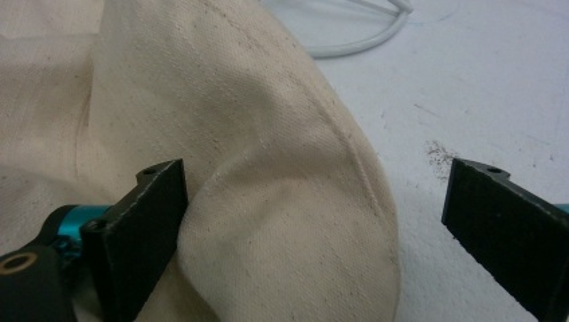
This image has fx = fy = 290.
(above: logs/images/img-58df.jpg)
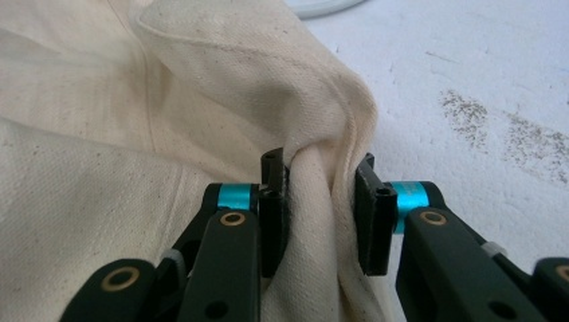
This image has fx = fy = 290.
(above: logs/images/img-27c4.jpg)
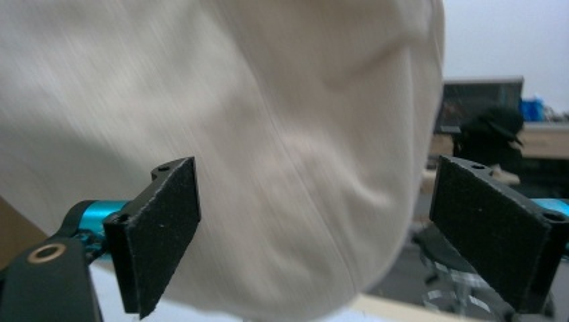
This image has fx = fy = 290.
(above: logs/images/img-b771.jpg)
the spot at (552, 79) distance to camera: 2090 millimeters
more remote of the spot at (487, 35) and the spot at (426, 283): the spot at (487, 35)
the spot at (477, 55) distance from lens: 2224 millimeters
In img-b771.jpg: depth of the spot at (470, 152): 1391 millimeters
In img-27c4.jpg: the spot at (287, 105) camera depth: 95 millimeters
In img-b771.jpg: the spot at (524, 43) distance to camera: 2109 millimeters
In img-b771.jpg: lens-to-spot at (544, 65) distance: 2089 millimeters
